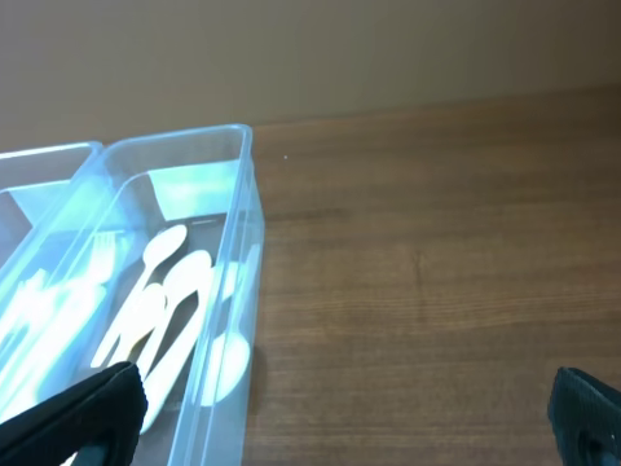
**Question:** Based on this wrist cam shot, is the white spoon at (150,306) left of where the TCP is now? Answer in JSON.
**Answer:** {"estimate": true}

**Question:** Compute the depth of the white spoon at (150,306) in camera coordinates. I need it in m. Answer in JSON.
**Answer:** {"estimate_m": 0.332}

